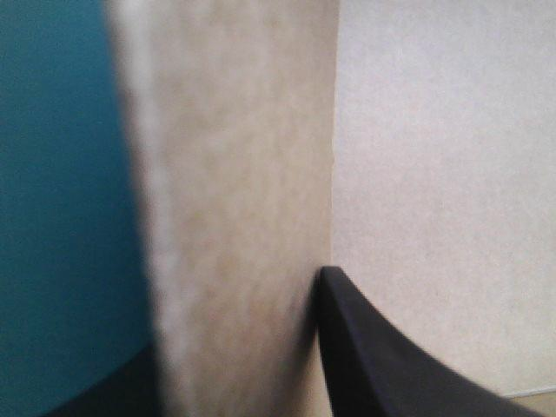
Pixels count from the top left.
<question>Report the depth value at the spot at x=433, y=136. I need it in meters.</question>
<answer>Roughly 0.167 meters.</answer>
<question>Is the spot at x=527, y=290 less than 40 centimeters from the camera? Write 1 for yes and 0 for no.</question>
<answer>1</answer>
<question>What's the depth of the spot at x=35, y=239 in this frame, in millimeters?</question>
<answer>It's 168 millimeters away.</answer>
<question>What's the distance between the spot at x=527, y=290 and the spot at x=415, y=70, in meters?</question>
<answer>Around 0.106 meters, point to point.</answer>
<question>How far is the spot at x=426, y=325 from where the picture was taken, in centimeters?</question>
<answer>Maybe 18.5 centimeters.</answer>
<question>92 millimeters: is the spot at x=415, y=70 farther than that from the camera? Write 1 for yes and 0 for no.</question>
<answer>1</answer>
